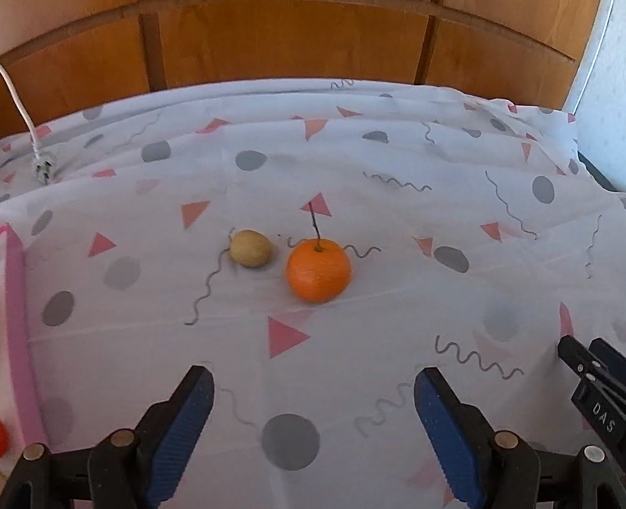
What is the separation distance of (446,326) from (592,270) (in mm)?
212

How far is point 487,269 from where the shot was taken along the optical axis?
0.804ft

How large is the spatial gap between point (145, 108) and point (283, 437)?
40.8 cm

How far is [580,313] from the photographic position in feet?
0.723

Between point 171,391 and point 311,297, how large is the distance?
10.2 cm

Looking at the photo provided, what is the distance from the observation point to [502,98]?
491 millimetres

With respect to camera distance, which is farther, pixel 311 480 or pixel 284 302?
pixel 284 302

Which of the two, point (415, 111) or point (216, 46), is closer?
point (216, 46)

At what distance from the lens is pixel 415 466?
144mm

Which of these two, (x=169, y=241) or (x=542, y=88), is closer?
(x=169, y=241)

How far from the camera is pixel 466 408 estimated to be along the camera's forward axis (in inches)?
3.21

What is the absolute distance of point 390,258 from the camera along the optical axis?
0.245 meters

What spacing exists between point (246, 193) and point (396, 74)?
12.89 inches

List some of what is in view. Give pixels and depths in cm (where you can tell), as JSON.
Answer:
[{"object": "wooden wardrobe", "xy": [289, 2], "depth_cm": 33.3}, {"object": "pink-rimmed tray", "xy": [19, 338]}, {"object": "small yellowish fruit", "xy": [251, 248], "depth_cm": 22.1}, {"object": "orange", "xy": [317, 270], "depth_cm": 19.9}]

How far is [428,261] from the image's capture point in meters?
0.247

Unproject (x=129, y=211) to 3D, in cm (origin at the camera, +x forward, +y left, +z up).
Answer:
(25.6, 15.9, 3.9)

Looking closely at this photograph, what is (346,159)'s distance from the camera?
1.068ft

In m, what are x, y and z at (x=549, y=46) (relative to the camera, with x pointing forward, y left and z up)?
(0.408, -0.437, 0.401)
